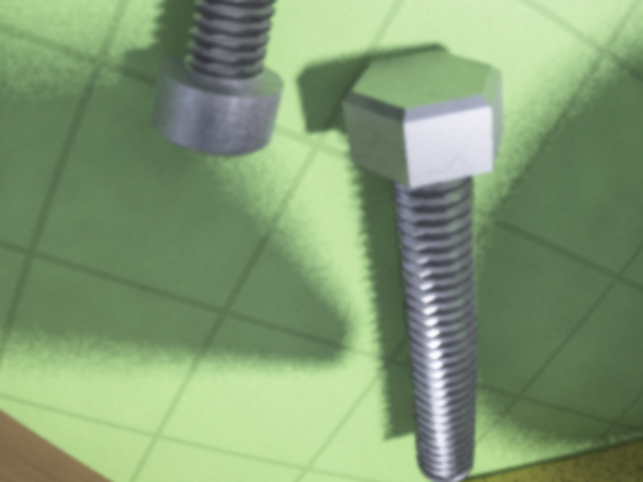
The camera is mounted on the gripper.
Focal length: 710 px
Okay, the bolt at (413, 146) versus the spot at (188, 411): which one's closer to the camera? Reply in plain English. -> Pretty sure it's the bolt at (413, 146).
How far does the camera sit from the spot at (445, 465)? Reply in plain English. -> 12.7 cm or so.
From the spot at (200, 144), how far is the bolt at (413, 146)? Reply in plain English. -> approx 2.5 cm
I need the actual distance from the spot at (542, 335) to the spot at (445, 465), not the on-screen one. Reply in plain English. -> Close to 3.1 cm.
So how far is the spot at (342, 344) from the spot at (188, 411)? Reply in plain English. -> ~3.1 cm
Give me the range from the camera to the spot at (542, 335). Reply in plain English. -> The depth is 13.3 cm.
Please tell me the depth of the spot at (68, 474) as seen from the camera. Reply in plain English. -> Depth: 12.5 cm.
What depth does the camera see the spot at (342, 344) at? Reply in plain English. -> Its depth is about 12.5 cm.
